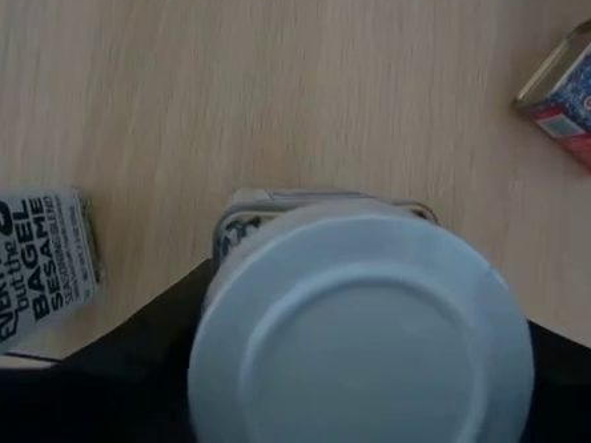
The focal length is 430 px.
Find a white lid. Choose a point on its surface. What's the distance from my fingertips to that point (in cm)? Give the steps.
Where the fingertips would meet: at (317, 282), depth ≈ 11.0 cm
White lid: at (364, 345), depth ≈ 5.9 cm
Ahead = object depth − fingertip depth = 5.9 − 11.0 = -5.1 cm
Right of the fingertips ≈ 0.2 cm
Down from the fingertips ≈ 0.0 cm
Distance = √(ahead² + right² + down²) = √((-5.1)² + 0.2² + 0.0²) = 5.1 cm
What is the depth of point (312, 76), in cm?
29.8
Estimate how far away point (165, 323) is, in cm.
7.1
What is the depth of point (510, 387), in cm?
6.1
